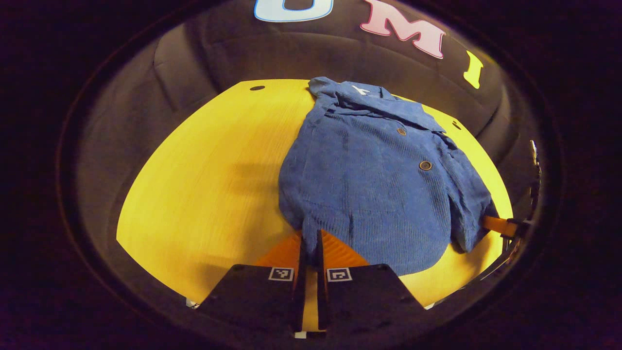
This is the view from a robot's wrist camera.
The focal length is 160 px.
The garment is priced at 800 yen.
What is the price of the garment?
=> 800 yen
what is distance of the spot at (371, 285) to the camera
Give it in centimeters. Round it.
=> 6 cm.
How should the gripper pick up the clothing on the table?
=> Gently pinch the fabric edge.
So how far away from us is the jacket located at (374, 180) in this picture? Give it in centimeters. Round it.
=> 21 cm.
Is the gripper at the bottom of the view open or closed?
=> The gripper looks mostly closed, with only a narrow gap between its fingers.
Find the distance between the spot at (266, 177) and the spot at (371, 285). Give it in centimeters. Round it.
=> 19 cm.
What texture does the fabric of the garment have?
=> It has a ribbed texture, like corduroy.
